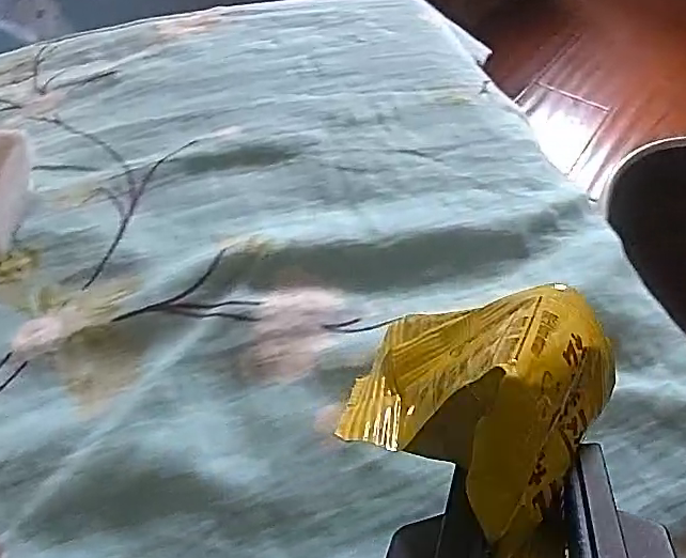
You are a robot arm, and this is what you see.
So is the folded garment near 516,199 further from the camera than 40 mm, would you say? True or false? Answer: Not in the image
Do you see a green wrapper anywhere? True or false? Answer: False
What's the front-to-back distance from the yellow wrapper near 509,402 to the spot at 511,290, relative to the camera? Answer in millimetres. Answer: 115 mm
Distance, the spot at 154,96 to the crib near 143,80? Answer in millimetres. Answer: Not in the image
